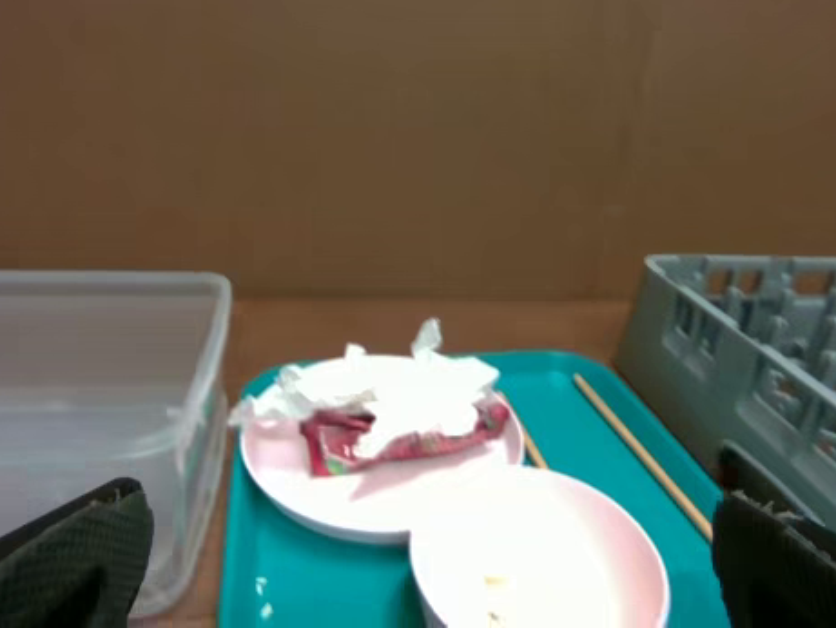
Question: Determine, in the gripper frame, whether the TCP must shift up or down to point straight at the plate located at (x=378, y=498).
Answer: down

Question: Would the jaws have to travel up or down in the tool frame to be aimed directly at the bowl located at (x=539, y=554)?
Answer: down

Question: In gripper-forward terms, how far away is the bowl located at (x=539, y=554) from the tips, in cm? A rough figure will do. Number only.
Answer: 16

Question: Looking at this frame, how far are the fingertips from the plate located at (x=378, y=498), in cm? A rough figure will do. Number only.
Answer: 28

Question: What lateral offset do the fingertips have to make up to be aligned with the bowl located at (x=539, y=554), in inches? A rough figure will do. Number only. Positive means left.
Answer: -2

